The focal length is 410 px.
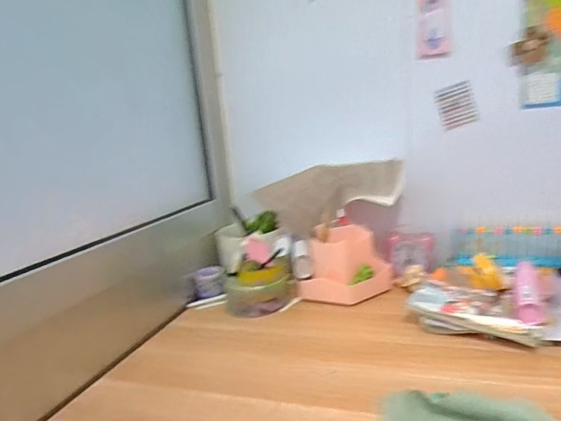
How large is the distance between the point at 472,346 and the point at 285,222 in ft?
1.45

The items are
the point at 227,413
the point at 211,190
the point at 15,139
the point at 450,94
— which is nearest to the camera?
the point at 227,413

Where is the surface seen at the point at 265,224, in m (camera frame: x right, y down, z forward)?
(-0.030, 0.031, 0.870)

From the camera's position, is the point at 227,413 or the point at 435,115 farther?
the point at 435,115

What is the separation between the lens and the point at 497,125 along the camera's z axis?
0.73m

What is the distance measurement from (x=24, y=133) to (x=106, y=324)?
0.29 meters

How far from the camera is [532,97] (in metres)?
0.69

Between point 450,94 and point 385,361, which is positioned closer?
point 385,361

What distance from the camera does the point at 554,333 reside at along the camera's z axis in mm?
532

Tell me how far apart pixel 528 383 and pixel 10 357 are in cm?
60.4

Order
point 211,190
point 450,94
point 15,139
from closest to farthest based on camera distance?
point 15,139
point 450,94
point 211,190

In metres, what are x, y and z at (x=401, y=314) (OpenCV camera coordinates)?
(0.200, 0.172, 0.656)

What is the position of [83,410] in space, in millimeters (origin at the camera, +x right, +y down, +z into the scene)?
(-245, 250, 533)

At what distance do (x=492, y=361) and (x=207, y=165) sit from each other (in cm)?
65.6

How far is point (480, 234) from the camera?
74.1 cm

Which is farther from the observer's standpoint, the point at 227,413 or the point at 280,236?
the point at 280,236

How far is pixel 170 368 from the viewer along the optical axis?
22.55 inches

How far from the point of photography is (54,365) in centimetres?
55.5

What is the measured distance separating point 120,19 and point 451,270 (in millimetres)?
755

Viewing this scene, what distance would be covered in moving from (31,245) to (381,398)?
1.698 ft

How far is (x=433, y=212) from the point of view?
0.81 m

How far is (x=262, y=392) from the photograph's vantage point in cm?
51.4

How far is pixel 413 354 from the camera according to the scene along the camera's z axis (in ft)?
1.75
